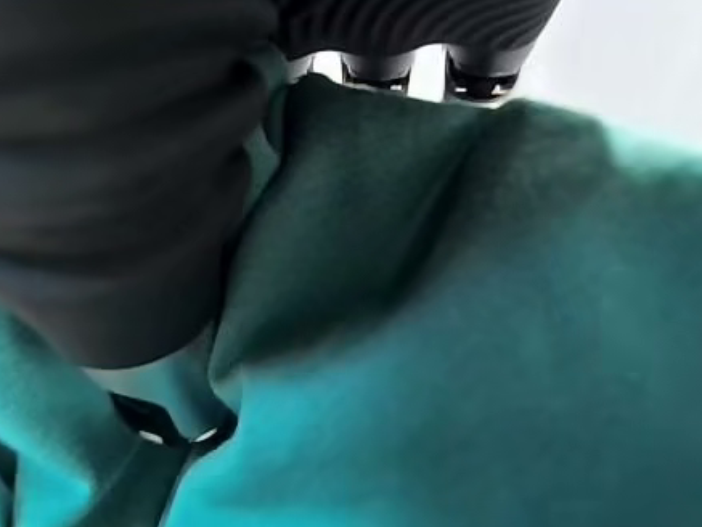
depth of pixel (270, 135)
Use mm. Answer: 82
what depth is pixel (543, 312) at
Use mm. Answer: 79
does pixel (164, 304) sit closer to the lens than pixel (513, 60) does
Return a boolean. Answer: true
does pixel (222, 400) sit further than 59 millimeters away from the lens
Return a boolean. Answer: true
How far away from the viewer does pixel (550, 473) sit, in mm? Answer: 74
